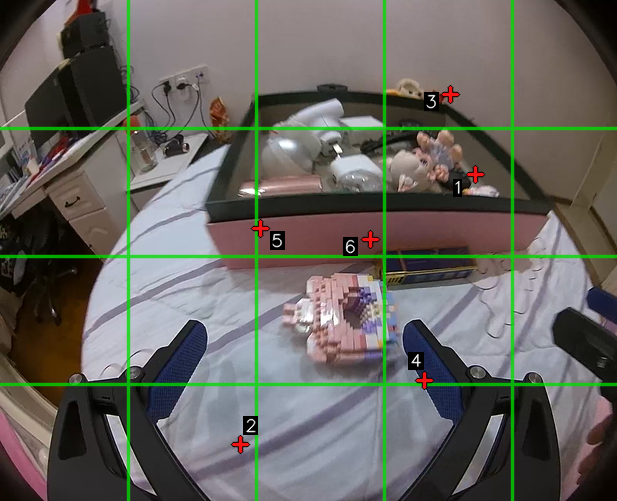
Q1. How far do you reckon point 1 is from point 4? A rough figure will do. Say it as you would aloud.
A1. two hundred seventy millimetres

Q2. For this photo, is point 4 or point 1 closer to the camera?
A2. point 4

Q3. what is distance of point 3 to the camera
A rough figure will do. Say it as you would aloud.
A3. eight hundred thirty-seven millimetres

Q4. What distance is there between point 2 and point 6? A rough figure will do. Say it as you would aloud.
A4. one hundred forty-three millimetres

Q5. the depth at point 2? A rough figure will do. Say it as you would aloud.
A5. ninety-one millimetres

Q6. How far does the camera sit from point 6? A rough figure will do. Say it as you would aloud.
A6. one hundred forty-five millimetres

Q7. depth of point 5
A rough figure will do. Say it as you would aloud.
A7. one hundred thirty-five millimetres

